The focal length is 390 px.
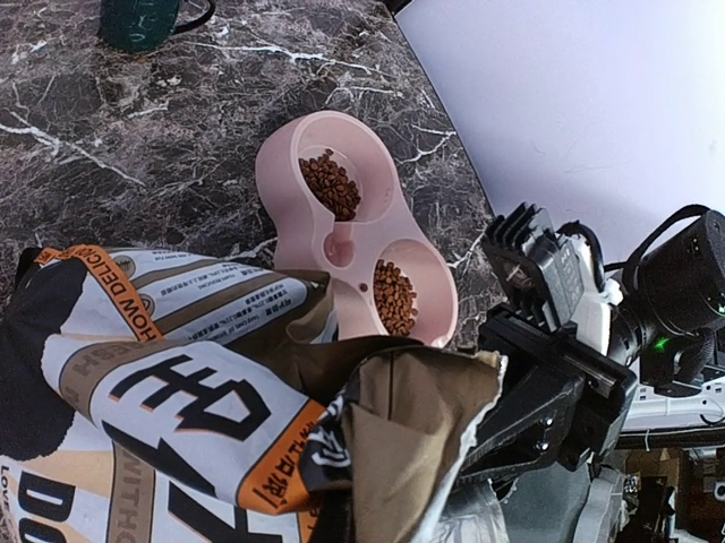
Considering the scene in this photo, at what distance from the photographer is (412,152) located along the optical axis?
54.1 centimetres

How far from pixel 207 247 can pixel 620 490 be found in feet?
3.53

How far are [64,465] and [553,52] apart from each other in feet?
2.45

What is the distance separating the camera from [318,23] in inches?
19.37

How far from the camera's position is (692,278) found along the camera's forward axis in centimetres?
14.9

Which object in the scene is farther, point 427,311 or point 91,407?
point 427,311

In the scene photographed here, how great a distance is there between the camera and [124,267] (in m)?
0.16

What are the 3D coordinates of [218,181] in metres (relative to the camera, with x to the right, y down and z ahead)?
(-0.130, -0.088, 0.353)

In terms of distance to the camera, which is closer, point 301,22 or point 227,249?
point 227,249

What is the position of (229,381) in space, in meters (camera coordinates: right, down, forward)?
(-0.040, 0.035, 0.118)

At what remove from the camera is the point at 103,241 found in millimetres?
277

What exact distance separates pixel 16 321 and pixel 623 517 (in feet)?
12.77

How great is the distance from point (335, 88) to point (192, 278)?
1.279ft

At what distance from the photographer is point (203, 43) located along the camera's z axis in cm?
37.0

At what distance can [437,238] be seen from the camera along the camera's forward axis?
530 mm

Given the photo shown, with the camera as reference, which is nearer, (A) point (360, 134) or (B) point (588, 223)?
(A) point (360, 134)

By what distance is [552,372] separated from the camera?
0.17m

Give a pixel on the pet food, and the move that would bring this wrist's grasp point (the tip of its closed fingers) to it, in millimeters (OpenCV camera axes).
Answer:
(393, 296), offset (43, -27, 338)

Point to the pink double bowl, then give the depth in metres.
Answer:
(275, 170), 0.361 metres
